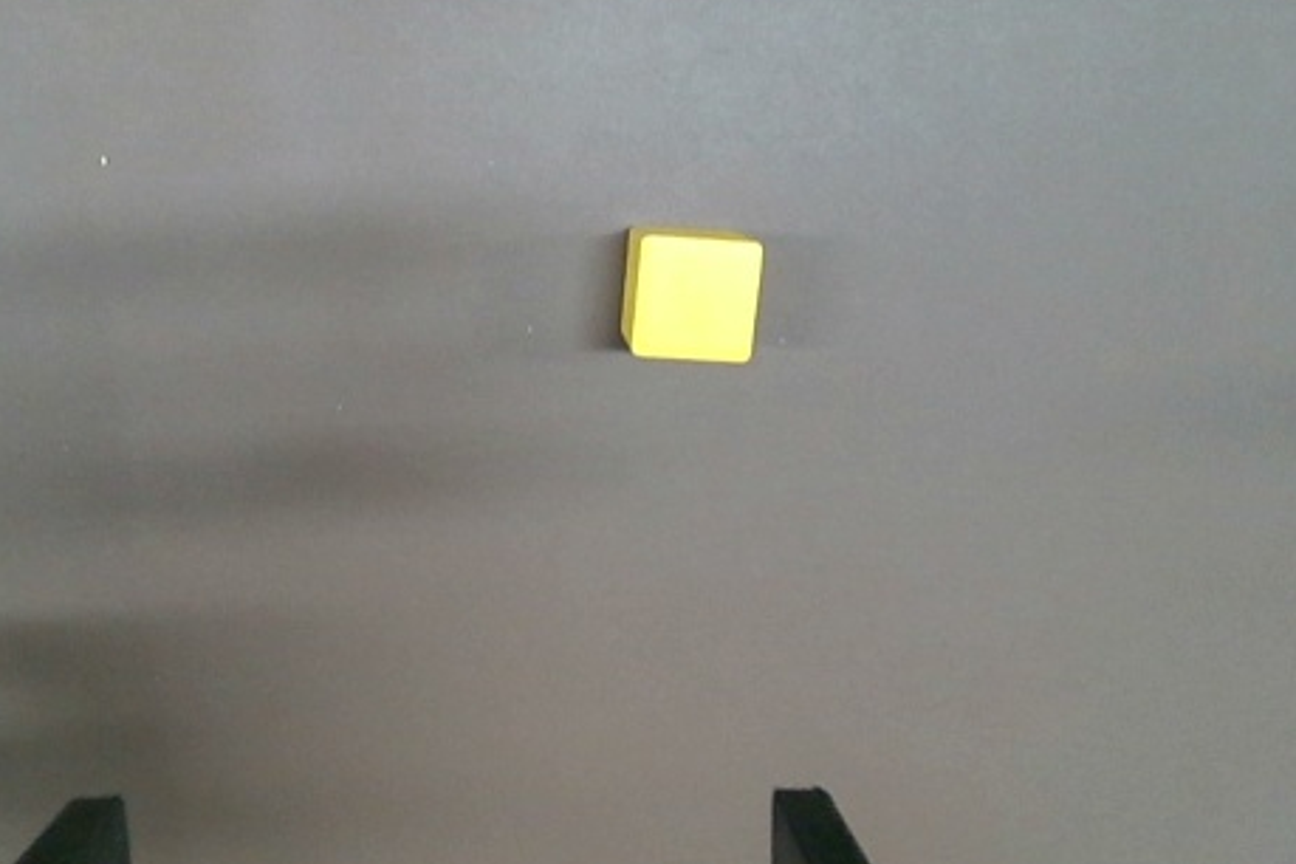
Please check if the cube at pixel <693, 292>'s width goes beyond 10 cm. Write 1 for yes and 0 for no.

0

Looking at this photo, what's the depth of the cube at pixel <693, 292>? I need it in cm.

44.2 cm.

